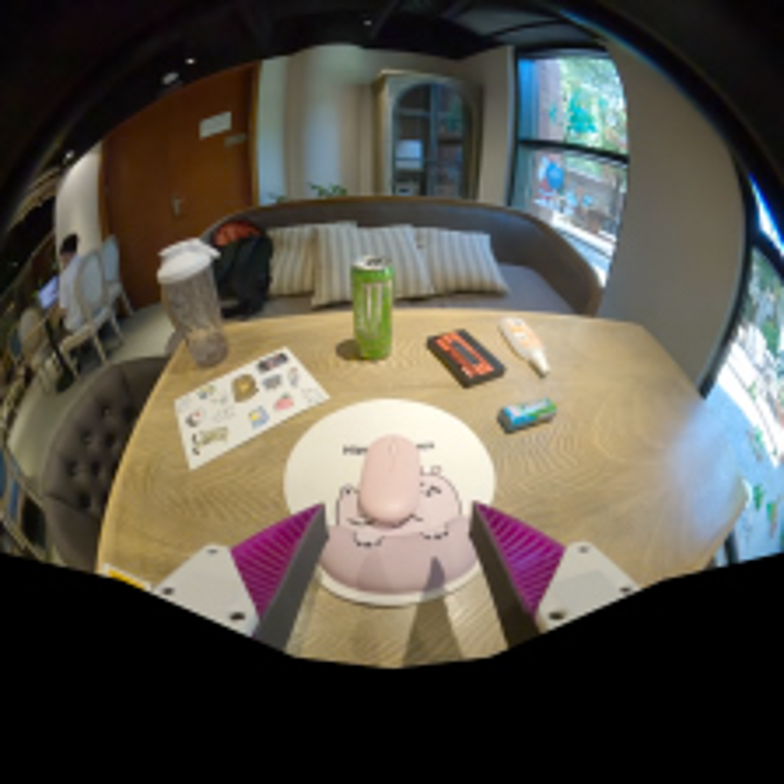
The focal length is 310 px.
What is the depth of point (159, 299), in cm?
243.3
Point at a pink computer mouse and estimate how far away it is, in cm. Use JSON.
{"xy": [390, 470], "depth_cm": 31.9}
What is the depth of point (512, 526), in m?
0.12
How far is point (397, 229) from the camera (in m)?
1.22
